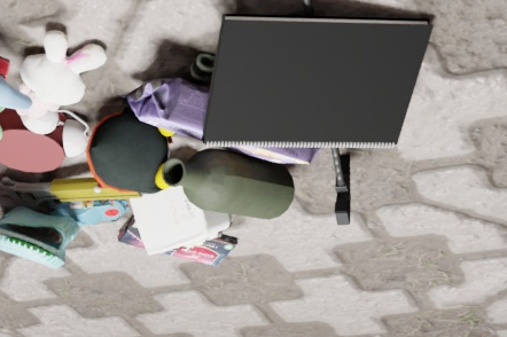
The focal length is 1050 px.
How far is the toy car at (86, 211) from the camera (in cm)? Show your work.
Edge pixels: (53, 212), (129, 208)
Real size ~ 10.2 cm
Size in the image = sqrt((129 - 53)**2 + (212 - 208)**2) = 76 px
Distance = focal length * real size / size in the image = 1050 * 10.2 / 76 = 140.9 cm
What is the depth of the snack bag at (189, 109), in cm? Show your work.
Edge pixels: (135, 89), (313, 158)
Real size ~ 20.6 cm
Size in the image = sqrt((313 - 135)**2 + (158 - 89)**2) = 191 px
Distance = focal length * real size / size in the image = 1050 * 20.6 / 191 = 113.2 cm
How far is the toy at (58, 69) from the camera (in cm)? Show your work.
Edge pixels: (55, 29), (55, 113)
Real size ~ 9.2 cm
Size in the image = 113 - 29 = 84 px
Distance = focal length * real size / size in the image = 1050 * 9.2 / 84 = 115.0 cm
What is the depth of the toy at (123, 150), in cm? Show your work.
Edge pixels: (127, 108), (127, 193)
Real size ~ 9.8 cm
Size in the image = 193 - 108 = 85 px
Distance = focal length * real size / size in the image = 1050 * 9.8 / 85 = 121.1 cm
